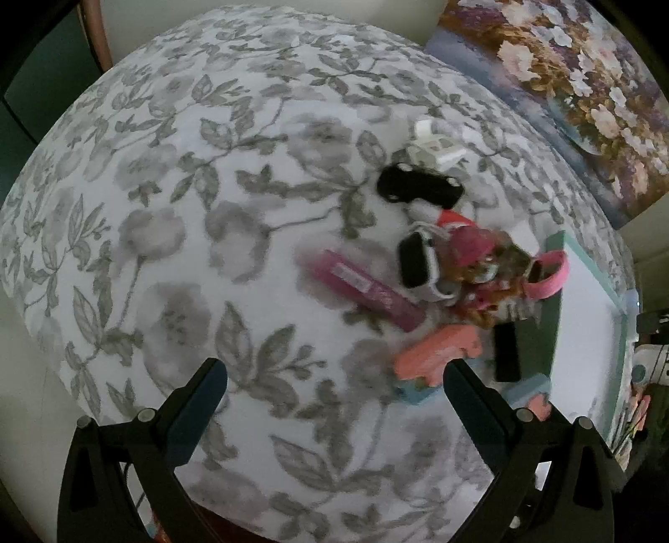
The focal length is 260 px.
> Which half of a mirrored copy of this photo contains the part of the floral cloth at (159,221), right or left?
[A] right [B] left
A
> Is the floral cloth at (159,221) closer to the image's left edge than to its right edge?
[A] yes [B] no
A
